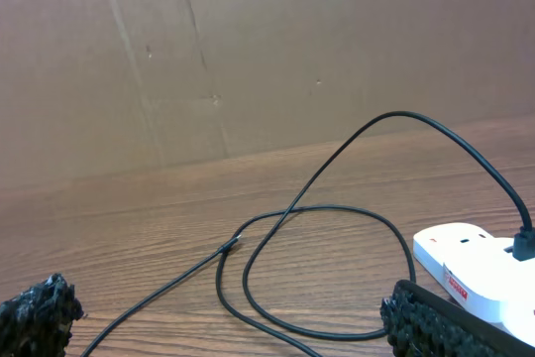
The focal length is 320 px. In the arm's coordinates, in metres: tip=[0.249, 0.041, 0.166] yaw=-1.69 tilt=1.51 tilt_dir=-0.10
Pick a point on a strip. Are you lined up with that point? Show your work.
Strip: at (486, 262)
Where the gripper would land if it went straight down: below the picture
Error right in the picture ≈ 0.155 m
Error up in the picture ≈ 0.108 m
Picture right, in the arm's axes = (cos(yaw), sin(yaw)) = (cos(-1.69), sin(-1.69)) = (-0.119, -0.993)
Picture up, in the arm's axes = (-sin(yaw), cos(yaw)) = (0.993, -0.119)
Move = error right · picture right + error up · picture up = 0.155 · (-0.119, -0.993) + 0.108 · (0.993, -0.119) = (0.089, -0.167) m
Goal = tip + move = (0.249, 0.041) + (0.089, -0.167) = (0.338, -0.126) m
Distance to move = √(0.089² + (-0.167)²) = 0.189 m
Lined up (within 0.02 m)? 0.189 ≥ 0.02, so no
